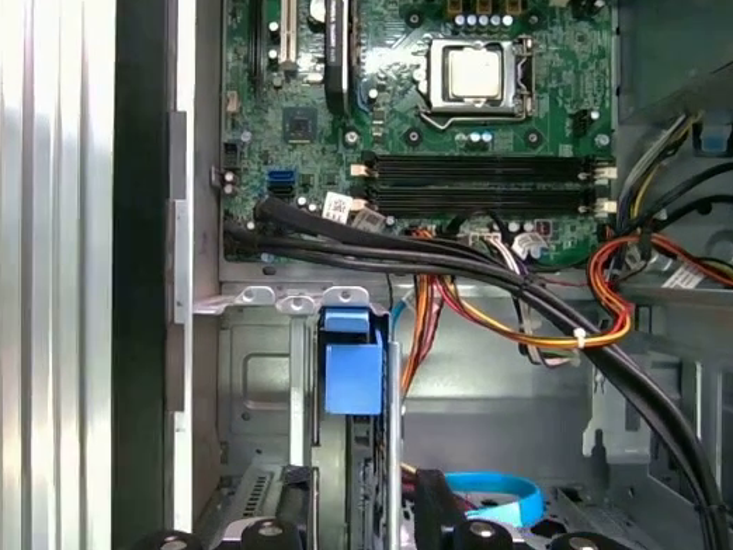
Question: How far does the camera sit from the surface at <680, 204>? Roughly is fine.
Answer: The depth is 37cm.

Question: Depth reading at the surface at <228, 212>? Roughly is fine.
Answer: Somewhere near 34cm.

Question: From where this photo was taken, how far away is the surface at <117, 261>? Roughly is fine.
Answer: The camera is 19cm from the surface at <117, 261>.

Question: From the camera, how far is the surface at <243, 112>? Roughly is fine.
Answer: It's roughly 35cm from the lens.

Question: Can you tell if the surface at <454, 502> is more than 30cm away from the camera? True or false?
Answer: false

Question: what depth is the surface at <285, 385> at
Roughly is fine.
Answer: The camera is 36cm from the surface at <285, 385>.

